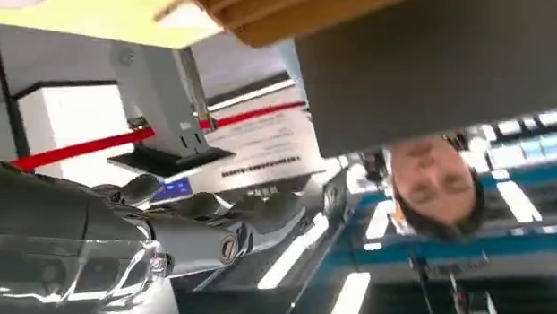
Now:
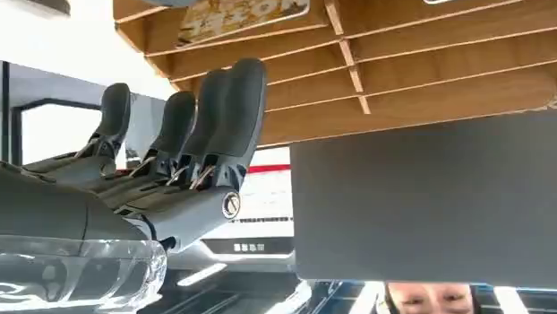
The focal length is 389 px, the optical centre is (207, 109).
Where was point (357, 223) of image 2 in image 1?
[368, 100]
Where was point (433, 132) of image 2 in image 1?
[423, 7]
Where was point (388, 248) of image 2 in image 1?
[397, 114]
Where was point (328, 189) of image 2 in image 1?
[337, 77]
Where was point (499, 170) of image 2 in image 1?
[484, 27]
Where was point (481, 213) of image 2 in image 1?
[473, 67]
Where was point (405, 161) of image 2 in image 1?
[401, 37]
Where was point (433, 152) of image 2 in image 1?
[426, 25]
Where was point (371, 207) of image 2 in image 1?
[377, 84]
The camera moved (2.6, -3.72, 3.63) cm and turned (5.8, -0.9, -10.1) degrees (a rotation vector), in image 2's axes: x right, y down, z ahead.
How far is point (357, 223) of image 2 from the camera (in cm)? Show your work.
Same point in image 1: (368, 100)
Lens distortion: small
With the camera's turn undone = (368, 100) rotated by (-5.8, 0.9, 10.1) degrees = (372, 169)
Disparity in y = 169 − 223 = -54 px
Pixels from centre = 169 − 109 = 60 px
Depth = (focal length × move down − pixels from centre × move ahead) / disparity = (389 × (-3.72) − 60 × 3.63) / (-54) = (-1447.08 − 217.8) / (-54) = -1664.88 / (-54) = 30.8 cm
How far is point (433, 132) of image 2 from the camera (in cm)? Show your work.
Same point in image 1: (423, 7)
Lens distortion: small
With the camera's turn undone = (423, 7) rotated by (-5.8, 0.9, 10.1) degrees = (439, 87)
Disparity in y = 87 − 132 = -45 px
Pixels from centre = 87 − 109 = -22 px
Depth = (focal length × move down − pixels from centre × move ahead) / disparity = (389 × (-3.72) − (-22) × 3.63) / (-45) = (-1447.08 − (-79.86)) / (-45) = -1367.22 / (-45) = 30.4 cm
